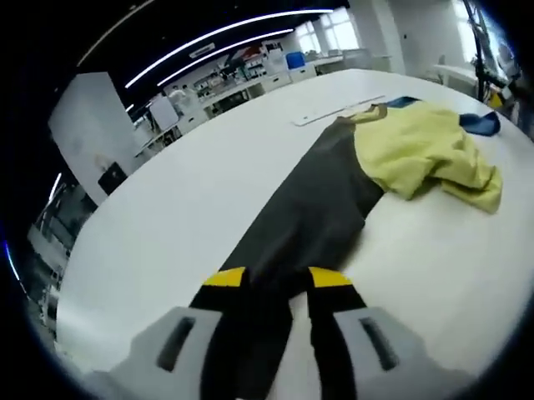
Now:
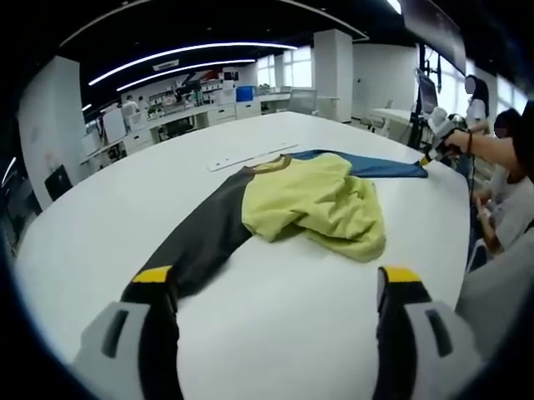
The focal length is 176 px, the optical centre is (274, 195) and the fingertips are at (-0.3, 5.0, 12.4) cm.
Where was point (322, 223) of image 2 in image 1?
[465, 170]
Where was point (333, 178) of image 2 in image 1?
[450, 122]
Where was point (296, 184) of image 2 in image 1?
[413, 129]
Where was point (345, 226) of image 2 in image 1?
[479, 173]
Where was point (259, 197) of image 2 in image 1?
[373, 147]
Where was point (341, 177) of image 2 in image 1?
[455, 121]
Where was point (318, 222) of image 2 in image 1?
[460, 168]
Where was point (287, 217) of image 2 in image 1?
[425, 165]
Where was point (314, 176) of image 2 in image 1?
[428, 120]
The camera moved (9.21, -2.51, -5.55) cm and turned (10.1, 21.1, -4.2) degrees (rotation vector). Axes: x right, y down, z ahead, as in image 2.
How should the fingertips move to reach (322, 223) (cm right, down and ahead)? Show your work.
In image 1: (465, 170)
Lens distortion: too large to triangulate
Depth ≈ 23.0 cm
Right of the camera ≈ 6.5 cm
Down from the camera ≈ 3.8 cm
Offset = (right, down, depth) - fingertips = (6.5, 3.8, 23.0) - (-0.3, 5.0, 12.4) = (6.8, -1.2, 10.6) cm
Would closing now pinch that exact spot? no
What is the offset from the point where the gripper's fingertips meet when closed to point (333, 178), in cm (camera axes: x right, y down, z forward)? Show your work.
In image 1: (450, 122)
Lens distortion: too large to triangulate
Depth ≈ 29.3 cm
Right of the camera ≈ 10.2 cm
Down from the camera ≈ -3.0 cm
Offset = (right, down, depth) - fingertips = (10.2, -3.0, 29.3) - (-0.3, 5.0, 12.4) = (10.5, -8.0, 16.9) cm
Would closing now pinch that exact spot? no
